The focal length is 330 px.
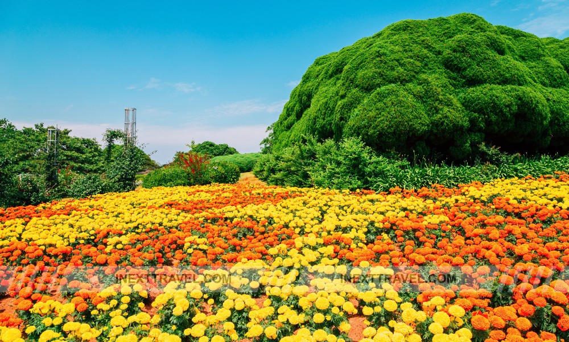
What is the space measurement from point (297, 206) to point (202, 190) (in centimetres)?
453

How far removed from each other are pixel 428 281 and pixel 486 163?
8.09 m

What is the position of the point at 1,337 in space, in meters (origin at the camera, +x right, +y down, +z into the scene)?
(-2.23, 1.31, 2.60)

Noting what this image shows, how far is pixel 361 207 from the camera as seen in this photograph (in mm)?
6113

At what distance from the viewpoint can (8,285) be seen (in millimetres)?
4195

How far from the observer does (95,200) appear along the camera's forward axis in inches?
358

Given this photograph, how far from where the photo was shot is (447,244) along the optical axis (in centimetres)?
439

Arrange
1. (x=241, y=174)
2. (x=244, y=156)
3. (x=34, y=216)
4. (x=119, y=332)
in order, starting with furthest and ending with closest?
1. (x=244, y=156)
2. (x=241, y=174)
3. (x=34, y=216)
4. (x=119, y=332)

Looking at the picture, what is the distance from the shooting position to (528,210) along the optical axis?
217 inches

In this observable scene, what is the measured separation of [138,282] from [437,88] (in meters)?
9.99

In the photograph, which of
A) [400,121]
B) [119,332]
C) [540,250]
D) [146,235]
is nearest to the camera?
[119,332]

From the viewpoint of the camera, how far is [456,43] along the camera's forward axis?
11336mm

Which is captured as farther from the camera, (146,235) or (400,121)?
(400,121)

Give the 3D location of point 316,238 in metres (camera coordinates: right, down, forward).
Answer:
(0.43, 0.92, 4.51)

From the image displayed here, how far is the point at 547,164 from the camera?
10328 mm

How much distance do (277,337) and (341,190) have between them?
242 inches

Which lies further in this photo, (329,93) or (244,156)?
(244,156)

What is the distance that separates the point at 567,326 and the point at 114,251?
5168mm

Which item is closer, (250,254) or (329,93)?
(250,254)

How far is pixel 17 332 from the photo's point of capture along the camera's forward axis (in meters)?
2.64

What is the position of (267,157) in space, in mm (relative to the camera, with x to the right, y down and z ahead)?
(-736, -586, 14484)

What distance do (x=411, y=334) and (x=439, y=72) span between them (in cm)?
1035

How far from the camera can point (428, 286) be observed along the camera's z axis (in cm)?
312
